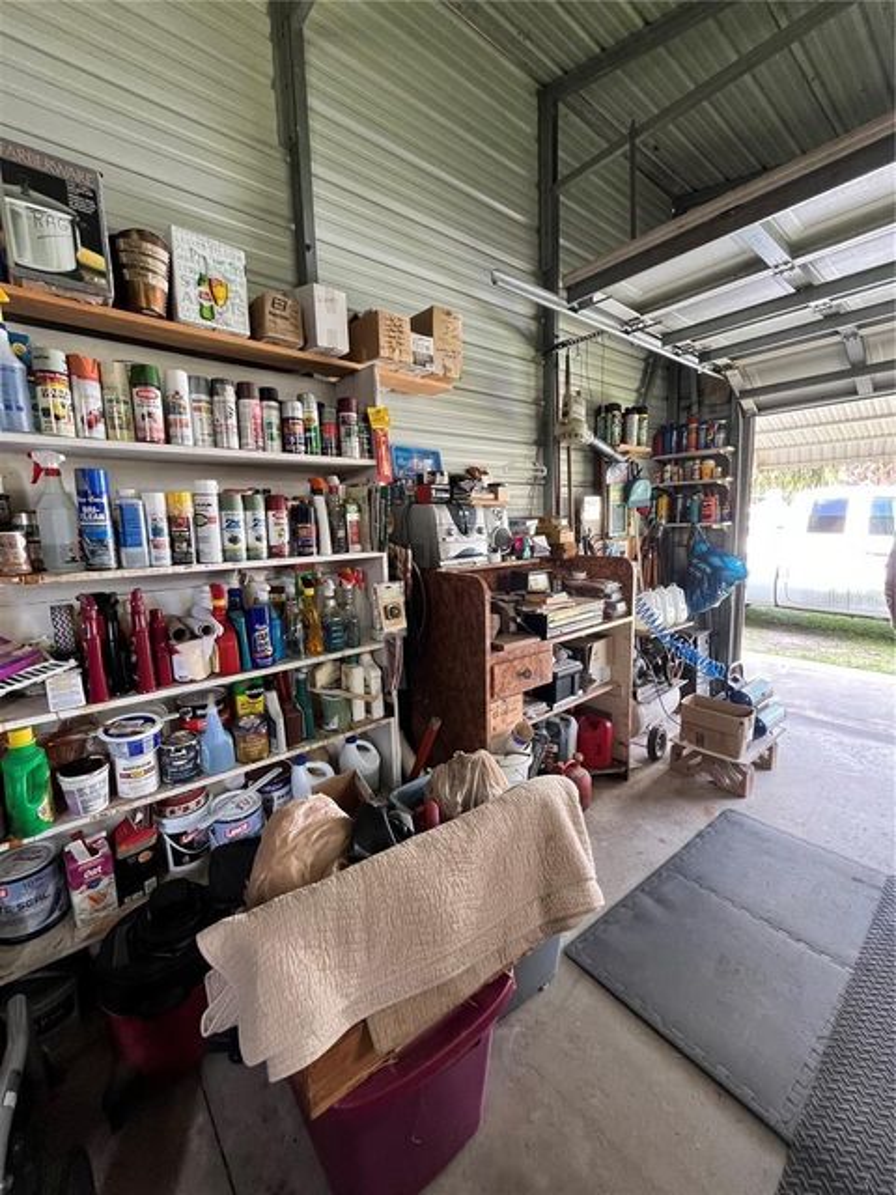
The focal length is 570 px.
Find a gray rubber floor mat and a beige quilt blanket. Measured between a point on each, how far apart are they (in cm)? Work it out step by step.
Gray rubber floor mat: at (738, 956), depth ~ 156.1 cm
Beige quilt blanket: at (400, 930), depth ~ 96.7 cm
Gap in the image plane ~ 96.6 cm
Depth gap = 156.1 - 96.7 = 59.4 cm
Straight-line distance = sqrt(gap in the image plane**2 + depth gap**2) = sqrt(96.6**2 + 59.4**2) = 113.4 cm
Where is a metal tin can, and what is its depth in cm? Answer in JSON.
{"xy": [96, 518], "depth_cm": 125.2}
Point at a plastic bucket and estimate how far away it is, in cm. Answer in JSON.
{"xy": [135, 751], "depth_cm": 135.8}
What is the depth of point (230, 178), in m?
1.628
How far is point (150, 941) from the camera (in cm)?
124.8
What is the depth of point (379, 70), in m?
1.899
